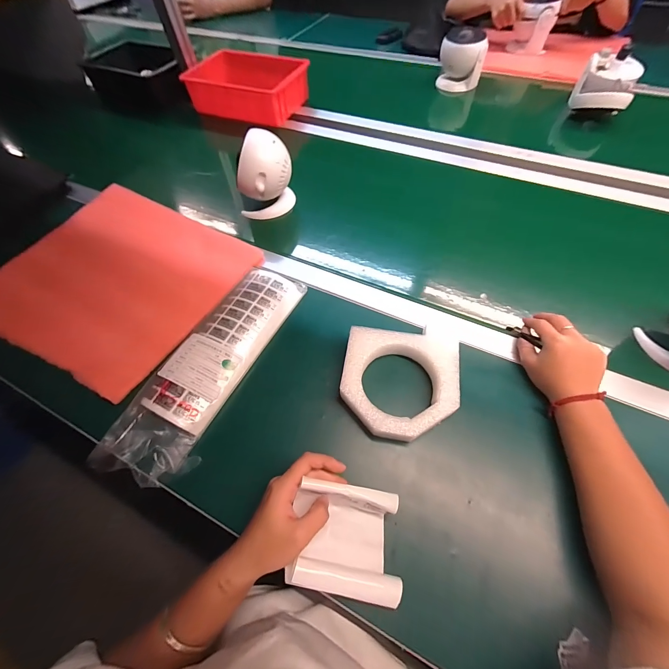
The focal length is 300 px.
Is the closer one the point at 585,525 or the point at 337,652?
the point at 337,652

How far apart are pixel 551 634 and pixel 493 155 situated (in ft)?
2.729

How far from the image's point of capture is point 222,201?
121.4 cm

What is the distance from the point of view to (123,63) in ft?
2.992

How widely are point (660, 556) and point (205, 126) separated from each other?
123.9cm

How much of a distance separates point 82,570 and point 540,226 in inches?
69.39

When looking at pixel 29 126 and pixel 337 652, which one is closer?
pixel 337 652

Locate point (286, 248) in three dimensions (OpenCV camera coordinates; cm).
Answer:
(-11.0, -19.8, 69.3)

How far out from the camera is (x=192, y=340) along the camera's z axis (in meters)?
0.435

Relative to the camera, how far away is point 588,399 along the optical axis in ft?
1.163

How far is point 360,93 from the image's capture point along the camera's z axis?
1165 mm

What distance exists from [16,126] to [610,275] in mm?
1739

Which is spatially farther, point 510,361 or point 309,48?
point 309,48

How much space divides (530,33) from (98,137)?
153.0 cm

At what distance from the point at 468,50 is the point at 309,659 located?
1.216 m

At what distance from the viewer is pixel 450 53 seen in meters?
0.811

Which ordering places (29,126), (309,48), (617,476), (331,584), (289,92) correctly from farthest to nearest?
1. (309,48)
2. (29,126)
3. (289,92)
4. (617,476)
5. (331,584)

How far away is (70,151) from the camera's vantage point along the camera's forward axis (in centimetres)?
114.3

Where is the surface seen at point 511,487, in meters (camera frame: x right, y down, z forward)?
(0.204, 0.176, 0.348)

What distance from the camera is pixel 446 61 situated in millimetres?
831

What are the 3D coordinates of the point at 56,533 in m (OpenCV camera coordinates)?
(-0.930, 0.665, 1.009)

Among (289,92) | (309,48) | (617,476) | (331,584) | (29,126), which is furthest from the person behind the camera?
(309,48)

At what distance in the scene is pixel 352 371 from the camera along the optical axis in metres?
0.391
